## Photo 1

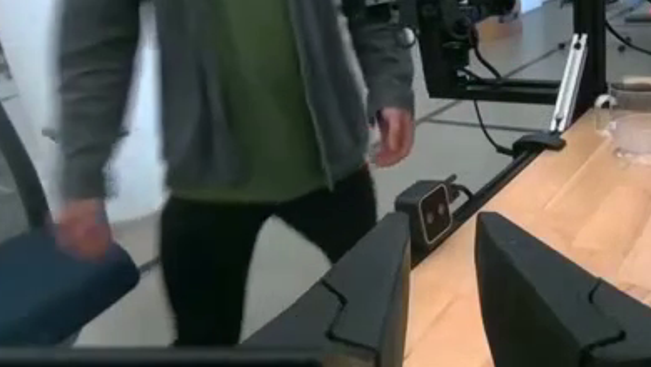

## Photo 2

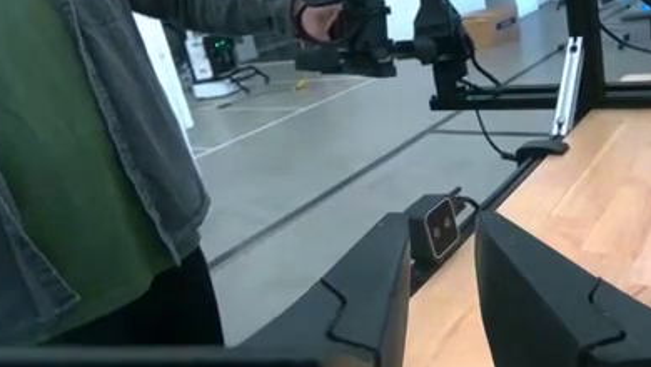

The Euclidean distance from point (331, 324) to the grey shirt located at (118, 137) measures five hundred fifty-four millimetres.
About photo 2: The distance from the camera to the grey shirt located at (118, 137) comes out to five hundred seventy-five millimetres.
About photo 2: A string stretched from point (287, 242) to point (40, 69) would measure one thousand eight hundred eighty-five millimetres.
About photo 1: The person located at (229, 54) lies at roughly six hundred seventeen millimetres from the camera.
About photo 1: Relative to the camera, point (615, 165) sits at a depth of five hundred fifty-three millimetres.
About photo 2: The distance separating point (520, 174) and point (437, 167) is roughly two thousand one hundred forty-six millimetres.
